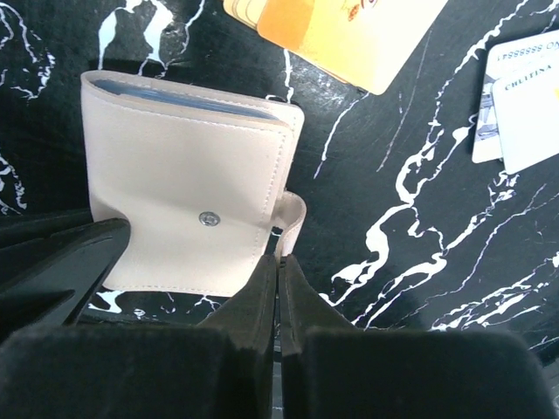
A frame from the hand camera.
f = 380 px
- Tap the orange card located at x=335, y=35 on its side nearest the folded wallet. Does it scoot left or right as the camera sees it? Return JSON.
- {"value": "right"}
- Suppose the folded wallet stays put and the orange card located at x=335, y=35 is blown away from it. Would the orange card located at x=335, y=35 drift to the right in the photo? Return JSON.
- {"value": "yes"}
